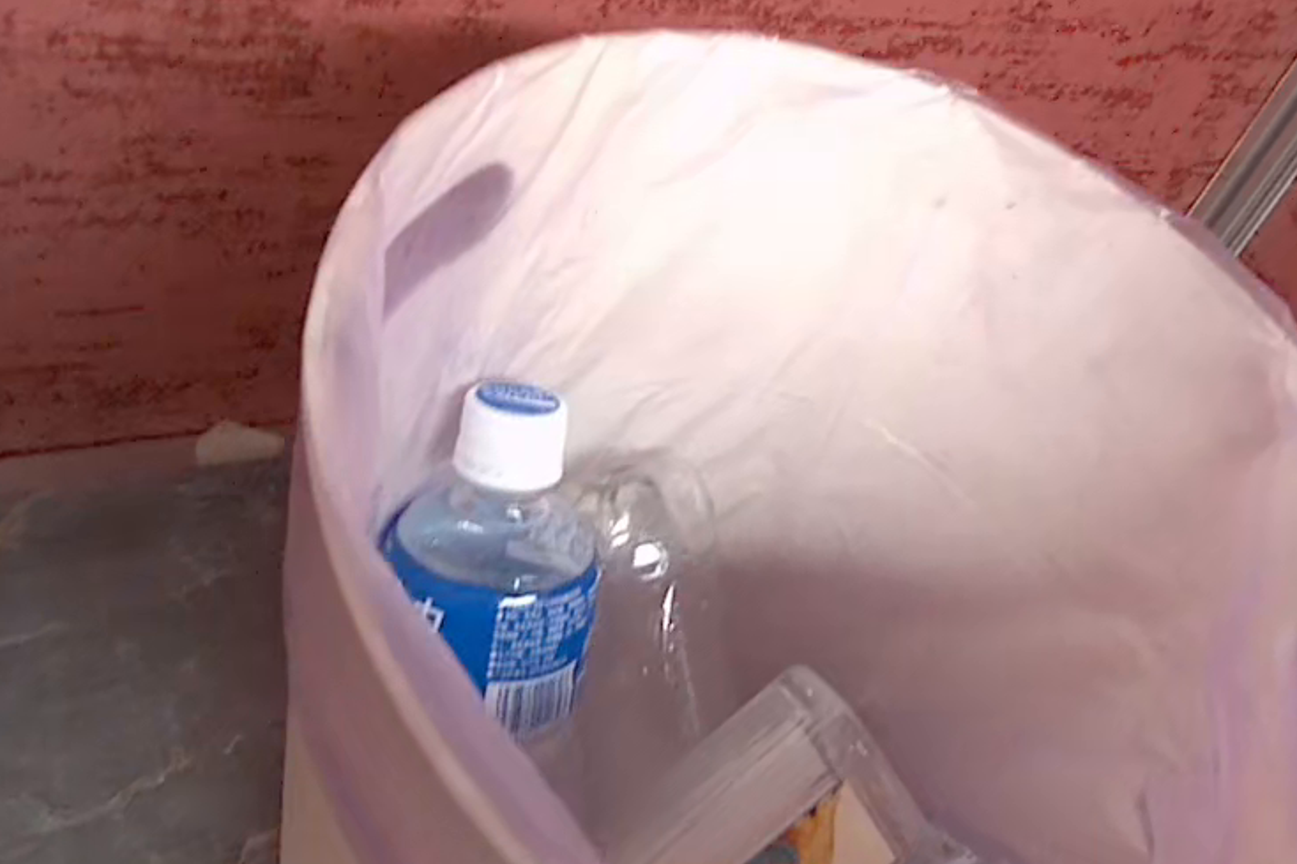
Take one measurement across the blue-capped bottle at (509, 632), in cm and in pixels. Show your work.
Physical size ≈ 9.3 cm
Edges: (459, 417), (537, 751)
Apparent size = √((537 - 459)² + (751 - 417)²) = 343 px
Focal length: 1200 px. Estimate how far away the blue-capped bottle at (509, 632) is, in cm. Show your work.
Depth = focal length × physical size / apparent size = 1200 × 9.3 / 343 = 32.5 cm
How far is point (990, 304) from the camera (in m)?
0.39
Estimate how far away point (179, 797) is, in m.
0.43
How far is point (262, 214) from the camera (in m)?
0.48
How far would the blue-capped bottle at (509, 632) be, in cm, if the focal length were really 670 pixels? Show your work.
Depth = focal length × physical size / apparent size = 670 × 9.3 / 343 = 18.2 cm
